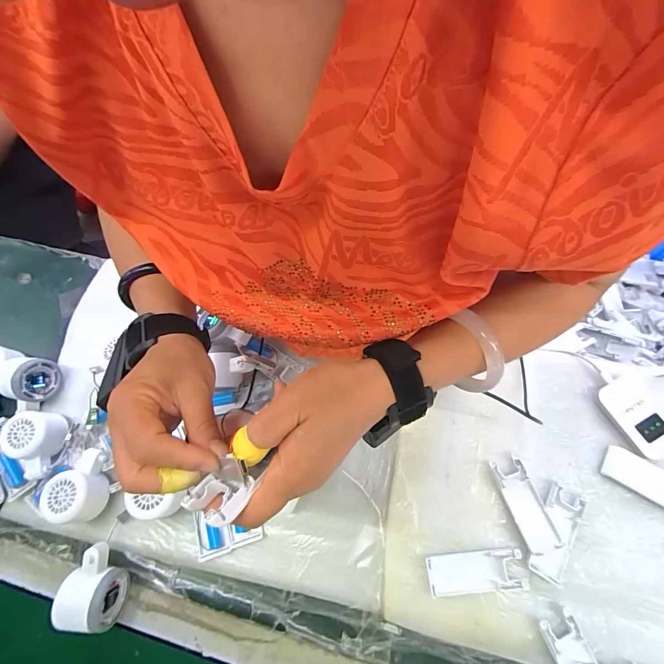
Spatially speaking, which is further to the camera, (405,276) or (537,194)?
(405,276)

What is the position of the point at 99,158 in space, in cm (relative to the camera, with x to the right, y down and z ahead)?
(-14.0, -10.4, 21.7)

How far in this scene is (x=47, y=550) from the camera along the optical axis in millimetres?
447

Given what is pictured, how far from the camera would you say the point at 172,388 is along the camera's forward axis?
9.72 inches

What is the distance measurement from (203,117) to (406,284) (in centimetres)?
14.2

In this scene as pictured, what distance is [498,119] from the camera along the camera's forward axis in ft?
0.439

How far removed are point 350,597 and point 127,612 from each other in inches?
10.30

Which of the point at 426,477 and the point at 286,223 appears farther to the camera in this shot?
the point at 426,477

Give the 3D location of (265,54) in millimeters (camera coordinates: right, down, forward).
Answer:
(-28, -119, 155)

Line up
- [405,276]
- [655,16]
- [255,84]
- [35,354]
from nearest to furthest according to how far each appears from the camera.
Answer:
1. [655,16]
2. [255,84]
3. [405,276]
4. [35,354]

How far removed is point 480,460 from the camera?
454mm

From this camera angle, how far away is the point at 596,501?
43.9 centimetres

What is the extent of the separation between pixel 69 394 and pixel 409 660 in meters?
0.548

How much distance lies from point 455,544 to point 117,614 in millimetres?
398

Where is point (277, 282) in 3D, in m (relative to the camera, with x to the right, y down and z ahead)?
(-0.038, -0.035, 0.254)

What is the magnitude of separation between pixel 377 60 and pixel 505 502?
46.7 centimetres

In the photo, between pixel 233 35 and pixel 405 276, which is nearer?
pixel 233 35

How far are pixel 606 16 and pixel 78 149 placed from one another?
25.0cm

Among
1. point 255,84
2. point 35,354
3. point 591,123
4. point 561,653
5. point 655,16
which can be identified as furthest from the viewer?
point 35,354

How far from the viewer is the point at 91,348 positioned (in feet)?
1.793

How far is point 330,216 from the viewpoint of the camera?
19.8 centimetres

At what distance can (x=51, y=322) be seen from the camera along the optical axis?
1.838 feet

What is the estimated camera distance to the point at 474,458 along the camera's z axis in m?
0.457
